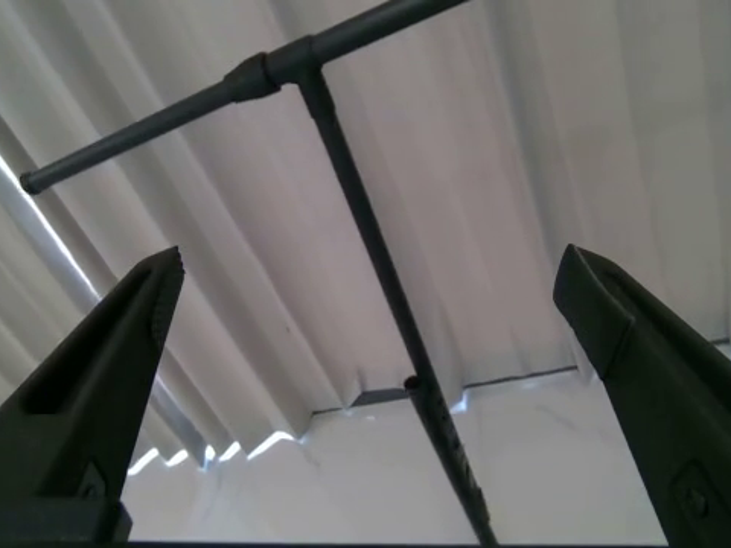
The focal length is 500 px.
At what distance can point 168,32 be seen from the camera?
1.11 m

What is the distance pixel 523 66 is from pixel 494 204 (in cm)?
32.6

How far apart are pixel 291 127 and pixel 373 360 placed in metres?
0.77

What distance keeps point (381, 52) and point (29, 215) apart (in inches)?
42.50

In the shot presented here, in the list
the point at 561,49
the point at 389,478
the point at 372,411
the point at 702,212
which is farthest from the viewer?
the point at 372,411

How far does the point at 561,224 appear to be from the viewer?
1.27 metres

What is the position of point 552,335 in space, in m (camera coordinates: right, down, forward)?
(0.531, 0.178, 1.455)

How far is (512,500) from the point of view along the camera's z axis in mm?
1227

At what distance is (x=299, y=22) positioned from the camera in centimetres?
106.6

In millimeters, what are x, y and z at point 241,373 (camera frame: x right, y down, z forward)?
(-402, 323, 1570)

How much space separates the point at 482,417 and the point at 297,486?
1.949ft

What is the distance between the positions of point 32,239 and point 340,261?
0.91 meters

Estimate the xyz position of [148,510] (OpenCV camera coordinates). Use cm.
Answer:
(-74.6, 81.6, 163.5)

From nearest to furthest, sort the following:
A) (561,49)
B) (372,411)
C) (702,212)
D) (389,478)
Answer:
(561,49)
(702,212)
(389,478)
(372,411)

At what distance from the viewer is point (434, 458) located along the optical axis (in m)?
1.40

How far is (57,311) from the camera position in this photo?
1.52 meters

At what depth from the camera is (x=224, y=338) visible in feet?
4.89

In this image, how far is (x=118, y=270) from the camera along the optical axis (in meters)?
1.39

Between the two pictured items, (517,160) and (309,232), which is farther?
(309,232)

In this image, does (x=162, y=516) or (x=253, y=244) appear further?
(x=162, y=516)

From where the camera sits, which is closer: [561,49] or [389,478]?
[561,49]

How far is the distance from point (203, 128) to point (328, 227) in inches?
15.95

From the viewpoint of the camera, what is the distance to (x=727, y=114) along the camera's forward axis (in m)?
1.09
